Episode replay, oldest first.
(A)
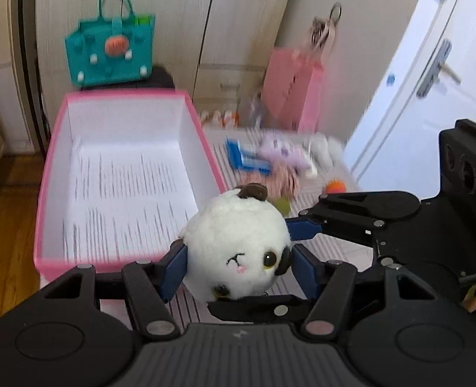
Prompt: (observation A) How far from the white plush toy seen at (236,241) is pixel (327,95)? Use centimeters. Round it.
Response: 89 cm

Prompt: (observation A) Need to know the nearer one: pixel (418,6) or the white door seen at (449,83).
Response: pixel (418,6)

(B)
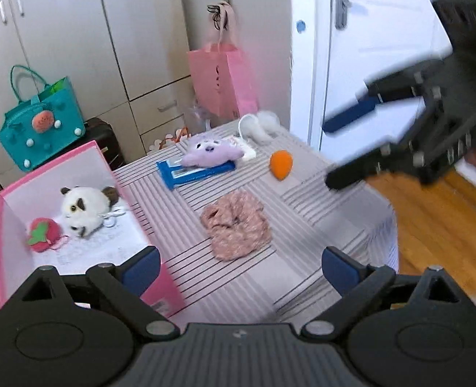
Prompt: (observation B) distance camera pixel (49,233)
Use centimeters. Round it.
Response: 37 cm

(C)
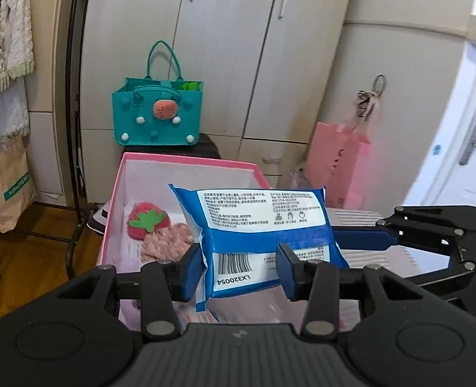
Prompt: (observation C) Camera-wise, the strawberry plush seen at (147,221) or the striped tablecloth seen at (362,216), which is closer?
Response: the strawberry plush

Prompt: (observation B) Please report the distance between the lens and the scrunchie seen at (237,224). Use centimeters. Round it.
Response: 37 cm

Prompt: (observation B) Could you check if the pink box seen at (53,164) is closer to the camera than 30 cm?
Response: no

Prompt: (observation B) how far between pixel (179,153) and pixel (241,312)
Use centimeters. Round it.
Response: 34 cm

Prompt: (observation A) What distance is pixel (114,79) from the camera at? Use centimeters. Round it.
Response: 82 cm

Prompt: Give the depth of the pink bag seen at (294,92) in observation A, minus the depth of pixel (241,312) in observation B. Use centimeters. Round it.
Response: 62 cm

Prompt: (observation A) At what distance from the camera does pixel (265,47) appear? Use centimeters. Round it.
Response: 114 cm

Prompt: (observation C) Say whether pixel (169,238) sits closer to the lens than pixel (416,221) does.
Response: no

